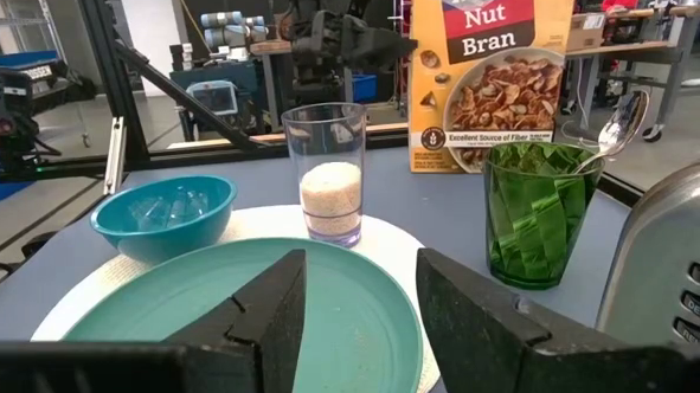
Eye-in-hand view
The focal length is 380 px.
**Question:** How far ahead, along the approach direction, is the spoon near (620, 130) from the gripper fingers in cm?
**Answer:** 19.0cm.

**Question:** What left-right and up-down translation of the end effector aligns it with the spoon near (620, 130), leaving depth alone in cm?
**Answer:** 21.5cm right, then 0.3cm up.

